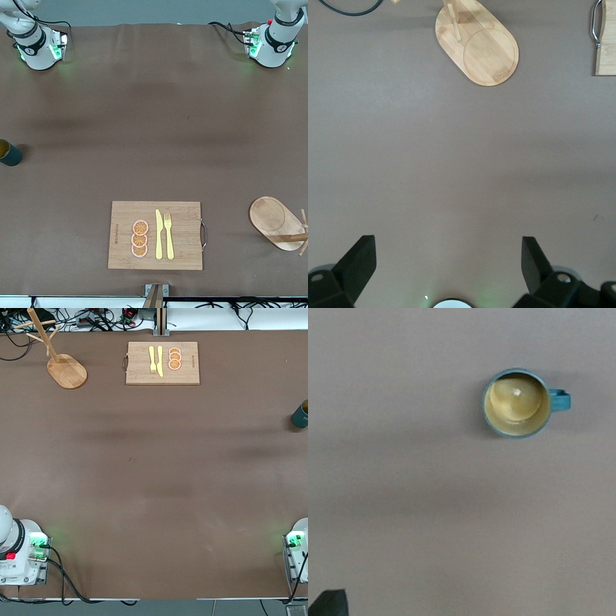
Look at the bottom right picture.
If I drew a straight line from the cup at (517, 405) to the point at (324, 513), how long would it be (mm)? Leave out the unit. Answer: 326
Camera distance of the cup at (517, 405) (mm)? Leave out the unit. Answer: 624
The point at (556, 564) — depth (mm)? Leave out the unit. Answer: 685
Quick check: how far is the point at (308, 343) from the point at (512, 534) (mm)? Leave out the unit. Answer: 391
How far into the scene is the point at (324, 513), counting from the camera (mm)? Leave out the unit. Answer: 709
